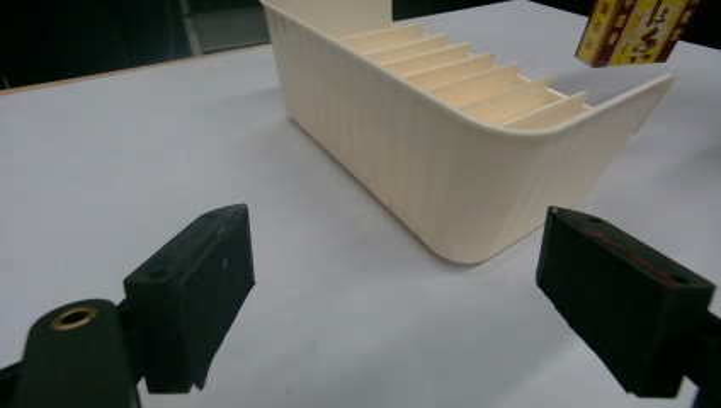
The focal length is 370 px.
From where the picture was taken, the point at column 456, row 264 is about 28 cm away.
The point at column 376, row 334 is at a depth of 24 cm.
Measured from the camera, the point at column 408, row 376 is 22 cm away.
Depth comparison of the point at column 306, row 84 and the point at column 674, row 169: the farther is the point at column 674, row 169.
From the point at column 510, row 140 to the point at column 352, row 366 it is 16 cm.
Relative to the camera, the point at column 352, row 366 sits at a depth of 22 cm.
